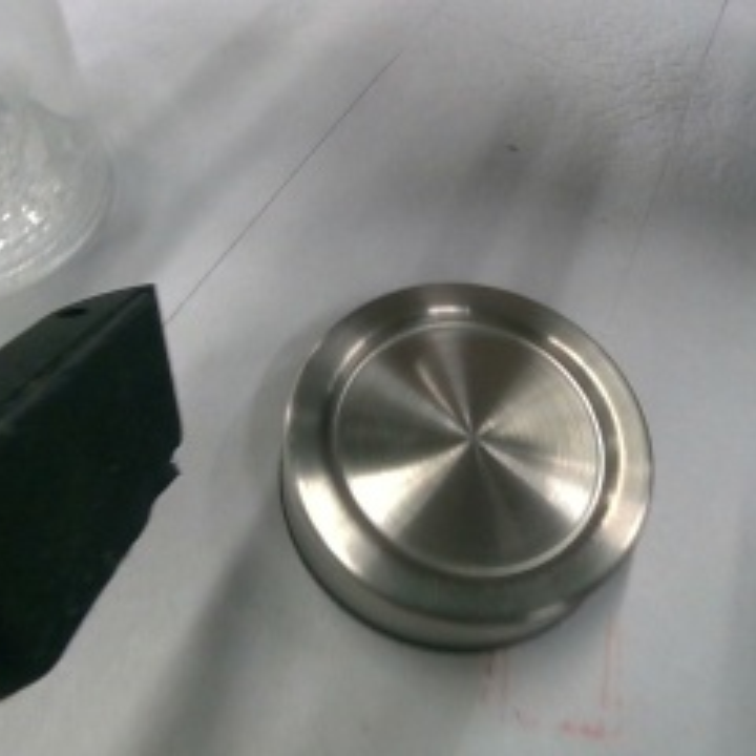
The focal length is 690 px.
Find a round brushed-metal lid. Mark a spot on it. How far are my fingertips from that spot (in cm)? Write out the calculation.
Where the fingertips would meet: at (496, 348), depth ≈ 10.8 cm
Round brushed-metal lid: at (467, 452), depth ≈ 13.2 cm
Forward = object depth - fingertip depth = 13.2 - 10.8 = 2.4 cm
Right of the fingertips ≈ -0.4 cm
Down from the fingertips ≈ 1.9 cm
Distance = sqrt(forward^2 + right^2 + down^2) = sqrt(2.4^2 + (-0.4)^2 + 1.9^2) = 3.1 cm
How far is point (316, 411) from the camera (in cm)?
12.9
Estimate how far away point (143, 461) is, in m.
0.078
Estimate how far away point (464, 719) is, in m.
0.123
